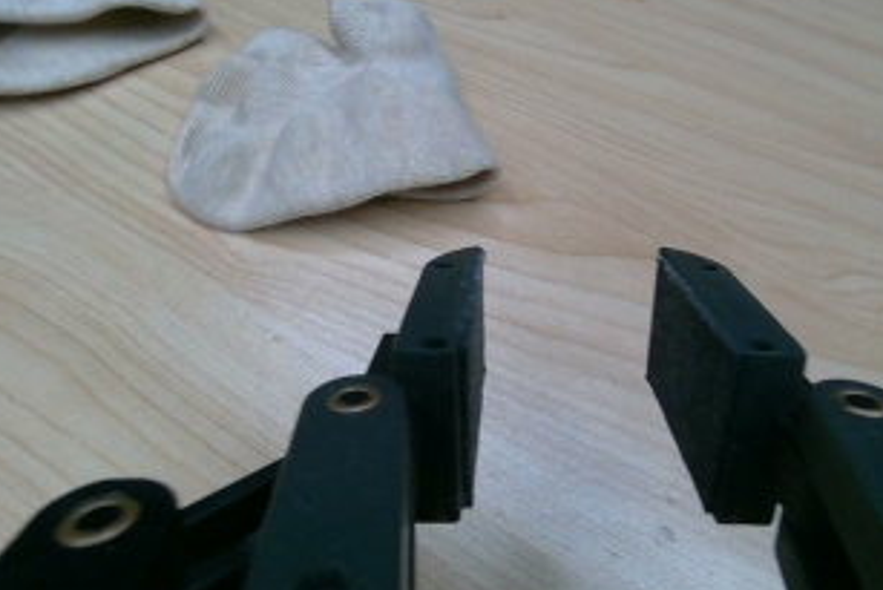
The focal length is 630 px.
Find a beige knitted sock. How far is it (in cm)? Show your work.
Position in the image: (326, 128)
Opposite edges: (183, 129), (456, 89)
Span in pixels = √((456 − 183)² + (129 − 89)²) = 276 px
True span ≈ 9.0 cm
Depth = focal length × true span / span in pixels = 630 × 9.0 / 276 = 20.5 cm
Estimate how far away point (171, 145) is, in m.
0.199
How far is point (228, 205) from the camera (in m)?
0.185
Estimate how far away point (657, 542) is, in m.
0.137
